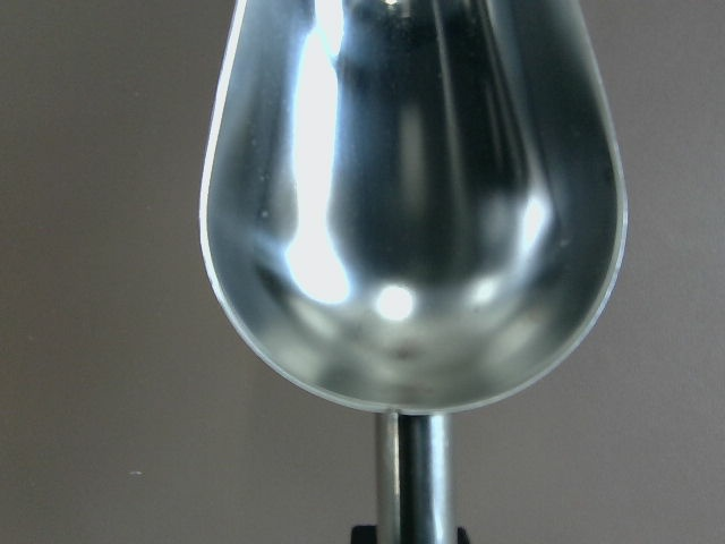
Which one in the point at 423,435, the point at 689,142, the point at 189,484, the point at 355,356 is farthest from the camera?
the point at 189,484

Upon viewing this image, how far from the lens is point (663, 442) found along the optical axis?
24.9 centimetres

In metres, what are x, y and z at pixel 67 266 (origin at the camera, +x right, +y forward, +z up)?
(-0.153, 0.270, 0.002)

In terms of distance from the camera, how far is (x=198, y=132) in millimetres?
264

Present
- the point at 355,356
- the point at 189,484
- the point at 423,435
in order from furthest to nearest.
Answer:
the point at 189,484 > the point at 355,356 > the point at 423,435

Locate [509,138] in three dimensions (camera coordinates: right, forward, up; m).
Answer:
(0.047, 0.171, 0.043)

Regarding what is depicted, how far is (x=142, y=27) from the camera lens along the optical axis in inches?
10.39

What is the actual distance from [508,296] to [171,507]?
0.211 meters

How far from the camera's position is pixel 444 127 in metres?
0.164

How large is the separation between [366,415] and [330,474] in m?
0.035

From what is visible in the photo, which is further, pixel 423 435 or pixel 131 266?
pixel 131 266

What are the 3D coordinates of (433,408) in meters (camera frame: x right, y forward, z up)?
(0.017, 0.128, -0.034)

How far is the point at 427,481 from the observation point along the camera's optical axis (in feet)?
0.367

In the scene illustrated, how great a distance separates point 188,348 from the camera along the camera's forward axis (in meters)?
0.266

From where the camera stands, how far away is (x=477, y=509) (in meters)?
0.256

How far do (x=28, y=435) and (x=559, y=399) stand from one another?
272mm

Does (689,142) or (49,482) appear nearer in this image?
(689,142)

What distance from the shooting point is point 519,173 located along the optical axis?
0.170m

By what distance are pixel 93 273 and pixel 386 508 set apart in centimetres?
21.9

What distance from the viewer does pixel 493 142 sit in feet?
0.552

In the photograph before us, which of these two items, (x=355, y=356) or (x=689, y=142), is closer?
(x=355, y=356)

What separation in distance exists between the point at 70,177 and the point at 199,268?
3.24 inches

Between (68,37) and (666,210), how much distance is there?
1.013 feet
